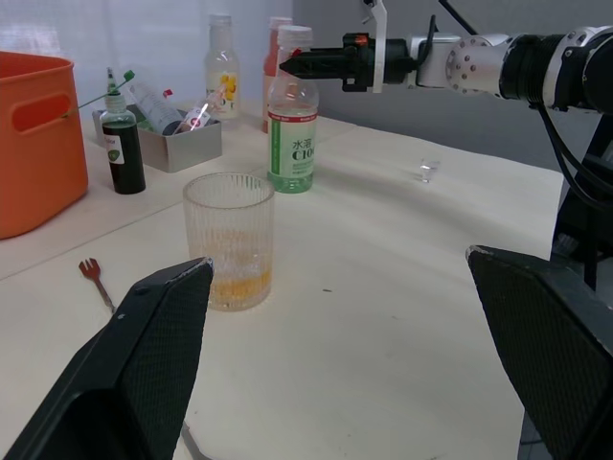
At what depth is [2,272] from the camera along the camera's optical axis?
0.327 meters

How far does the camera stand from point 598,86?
0.989 ft

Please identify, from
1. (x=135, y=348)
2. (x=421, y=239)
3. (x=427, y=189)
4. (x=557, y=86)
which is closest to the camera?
(x=135, y=348)

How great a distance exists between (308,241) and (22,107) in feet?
0.994

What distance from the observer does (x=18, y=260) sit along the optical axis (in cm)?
34.2

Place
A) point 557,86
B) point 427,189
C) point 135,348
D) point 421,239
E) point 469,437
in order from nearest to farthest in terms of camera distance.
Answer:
point 135,348 < point 469,437 < point 557,86 < point 421,239 < point 427,189

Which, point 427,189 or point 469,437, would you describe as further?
point 427,189

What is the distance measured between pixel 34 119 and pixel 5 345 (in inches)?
9.11

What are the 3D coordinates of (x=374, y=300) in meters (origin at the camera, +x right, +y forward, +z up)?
(0.059, 0.328, -0.062)

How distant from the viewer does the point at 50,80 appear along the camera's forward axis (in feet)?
1.217

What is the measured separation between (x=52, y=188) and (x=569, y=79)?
0.505 metres

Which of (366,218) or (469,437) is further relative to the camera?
(366,218)

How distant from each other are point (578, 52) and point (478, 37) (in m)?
0.099

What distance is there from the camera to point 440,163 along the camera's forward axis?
64.2 centimetres

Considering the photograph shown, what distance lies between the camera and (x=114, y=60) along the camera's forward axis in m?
0.839

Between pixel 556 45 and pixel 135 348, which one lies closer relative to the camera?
pixel 135 348

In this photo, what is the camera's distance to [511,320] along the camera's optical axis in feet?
0.268

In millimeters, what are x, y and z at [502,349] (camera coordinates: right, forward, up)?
(45, 86, -28)

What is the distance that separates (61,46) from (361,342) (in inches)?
32.96

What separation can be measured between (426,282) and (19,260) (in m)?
0.379

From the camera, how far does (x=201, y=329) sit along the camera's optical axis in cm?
9.3

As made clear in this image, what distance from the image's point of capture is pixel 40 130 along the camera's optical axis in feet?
1.184

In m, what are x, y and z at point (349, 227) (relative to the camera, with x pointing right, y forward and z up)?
(0.049, 0.434, 0.002)
